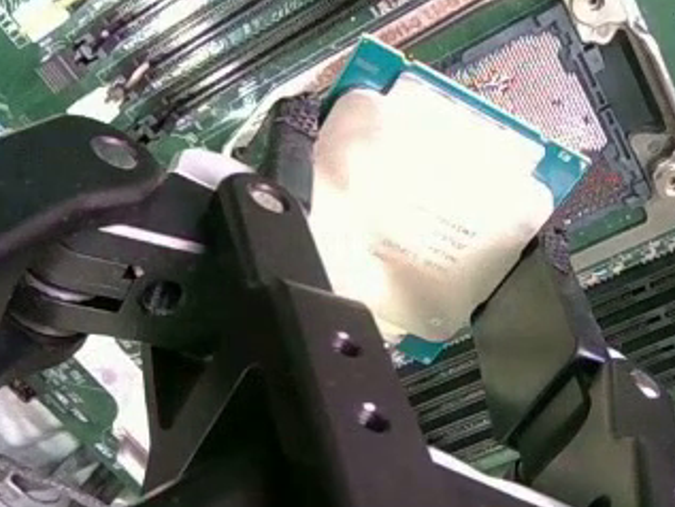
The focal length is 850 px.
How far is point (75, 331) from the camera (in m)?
0.104
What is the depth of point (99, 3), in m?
0.172
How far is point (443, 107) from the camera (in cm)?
14.1
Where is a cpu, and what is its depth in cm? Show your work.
Pixel: (424, 216)
Edge pixels: (314, 141), (512, 266)
Apparent size = sqrt((512 - 314)^2 + (266 - 141)^2) = 234 px
Real size ≈ 4.3 cm
Distance = focal length * real size / apparent size = 850 * 4.3 / 234 = 15.6 cm
